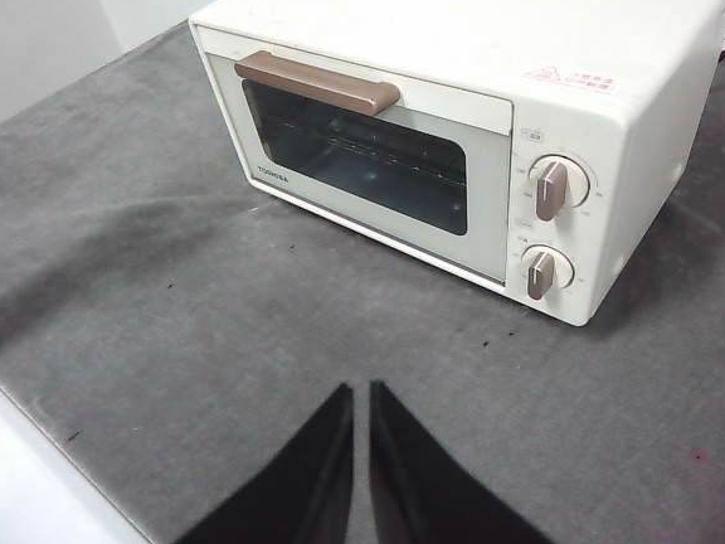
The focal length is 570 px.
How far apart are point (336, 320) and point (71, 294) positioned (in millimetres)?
270

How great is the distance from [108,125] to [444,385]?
1.946ft

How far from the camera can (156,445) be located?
1.411 ft

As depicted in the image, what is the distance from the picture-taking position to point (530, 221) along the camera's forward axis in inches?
14.72

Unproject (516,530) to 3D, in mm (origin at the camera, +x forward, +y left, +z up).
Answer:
(71, -19, -32)

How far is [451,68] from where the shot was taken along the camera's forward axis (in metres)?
0.35

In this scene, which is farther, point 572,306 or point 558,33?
point 572,306

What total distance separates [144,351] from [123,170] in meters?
0.29

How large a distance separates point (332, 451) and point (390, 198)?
0.39m

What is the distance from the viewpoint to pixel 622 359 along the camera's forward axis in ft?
1.40

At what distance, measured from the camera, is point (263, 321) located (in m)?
0.50

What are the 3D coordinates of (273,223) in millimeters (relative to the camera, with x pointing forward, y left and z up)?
(584, 92, 50)

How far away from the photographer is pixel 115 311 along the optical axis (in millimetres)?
530

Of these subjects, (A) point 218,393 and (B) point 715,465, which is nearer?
(B) point 715,465

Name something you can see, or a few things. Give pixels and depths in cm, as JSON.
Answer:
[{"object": "oven", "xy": [475, 127], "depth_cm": 35.5}]

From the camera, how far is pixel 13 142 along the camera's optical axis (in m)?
0.76

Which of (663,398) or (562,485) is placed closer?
(562,485)

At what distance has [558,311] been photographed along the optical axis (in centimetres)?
41.9
